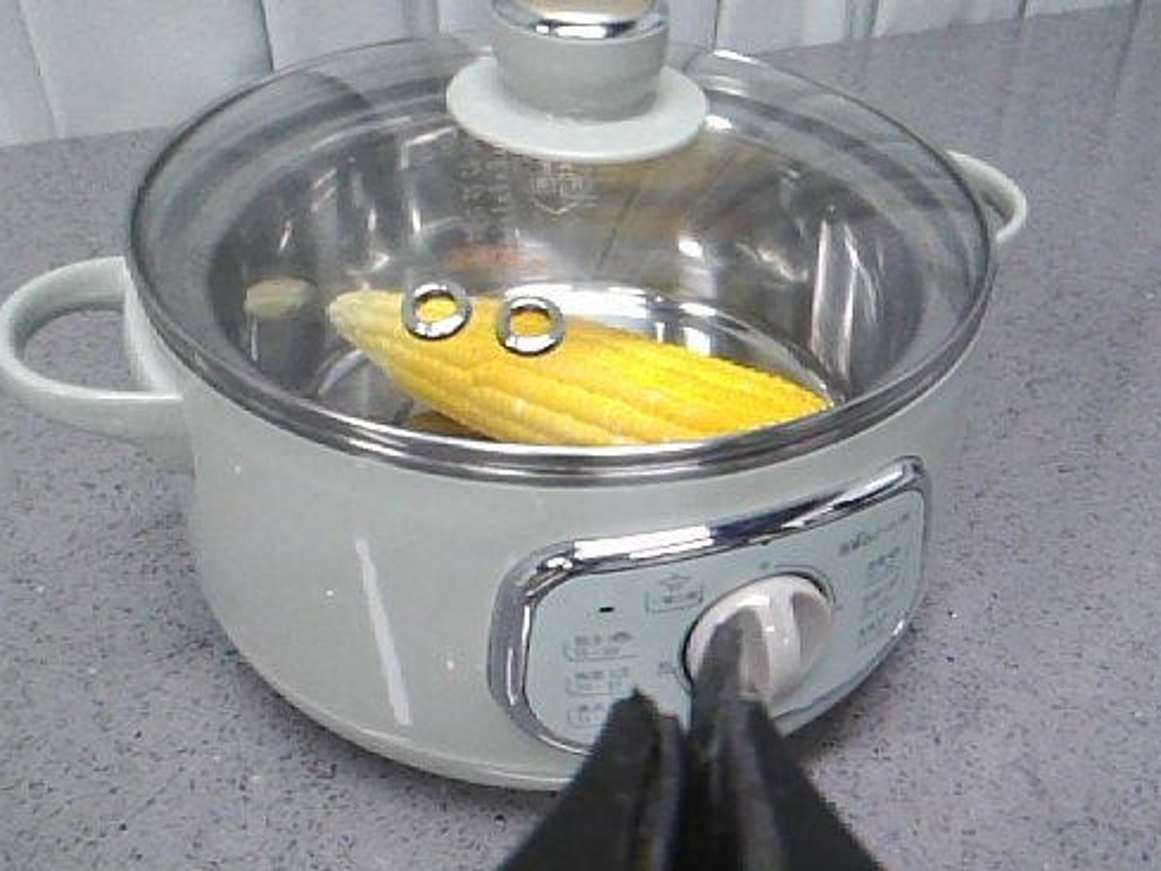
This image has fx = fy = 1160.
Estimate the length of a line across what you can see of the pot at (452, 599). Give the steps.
Physical size ≈ 23.6 cm
Edge pixels: (135, 193), (923, 576)
Size in the image = sqrt((923 - 135)^2 + (576 - 193)^2) = 876 px
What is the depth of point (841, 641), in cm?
30.4
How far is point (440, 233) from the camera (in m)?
0.409
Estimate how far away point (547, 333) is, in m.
0.355
